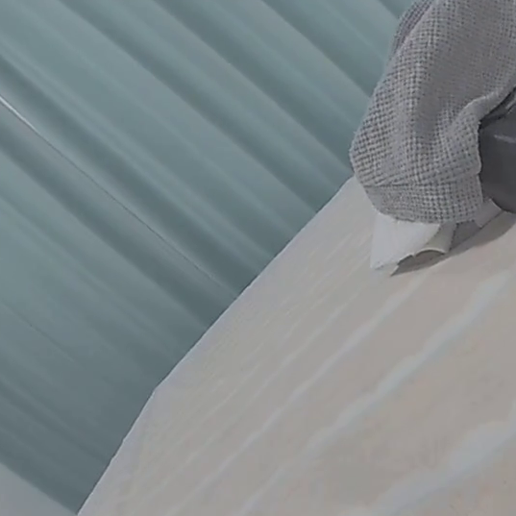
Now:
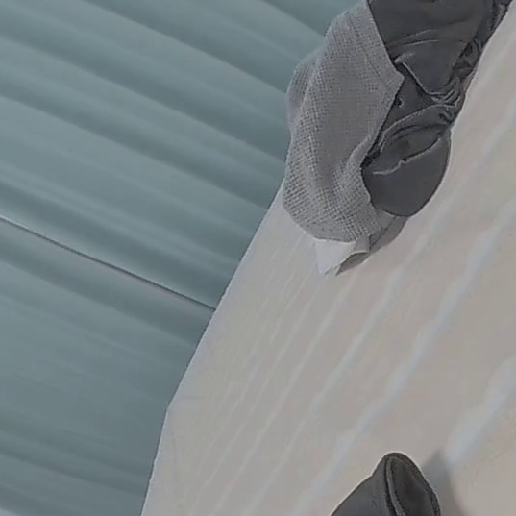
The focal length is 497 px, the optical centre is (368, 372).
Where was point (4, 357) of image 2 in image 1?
[12, 288]
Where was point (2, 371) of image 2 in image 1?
[6, 301]
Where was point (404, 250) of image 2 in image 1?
[513, 253]
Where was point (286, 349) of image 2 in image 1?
[298, 357]
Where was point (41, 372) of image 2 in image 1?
[45, 314]
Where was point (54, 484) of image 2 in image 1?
[25, 431]
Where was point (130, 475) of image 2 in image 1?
[103, 446]
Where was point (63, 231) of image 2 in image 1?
[109, 177]
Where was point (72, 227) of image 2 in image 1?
[119, 176]
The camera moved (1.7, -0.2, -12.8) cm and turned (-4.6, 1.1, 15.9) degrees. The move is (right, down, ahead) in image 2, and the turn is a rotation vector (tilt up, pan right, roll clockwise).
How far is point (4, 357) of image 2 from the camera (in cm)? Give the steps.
Same point in image 1: (12, 288)
Lens distortion: too large to triangulate
Depth by eye ~ 174.7 cm
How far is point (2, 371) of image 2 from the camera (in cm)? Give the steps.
Same point in image 1: (6, 301)
Lens distortion: too large to triangulate
Depth by eye ~ 177.8 cm
